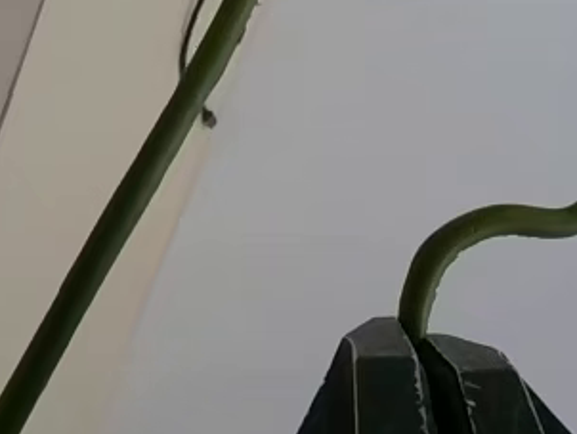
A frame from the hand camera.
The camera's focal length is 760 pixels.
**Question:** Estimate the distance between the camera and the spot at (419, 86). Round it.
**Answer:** 65 cm

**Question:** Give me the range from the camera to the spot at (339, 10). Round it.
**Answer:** 66 cm

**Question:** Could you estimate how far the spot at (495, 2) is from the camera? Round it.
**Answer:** 65 cm

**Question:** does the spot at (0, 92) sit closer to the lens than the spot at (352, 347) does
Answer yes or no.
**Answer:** no

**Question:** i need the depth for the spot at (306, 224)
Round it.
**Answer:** 64 cm

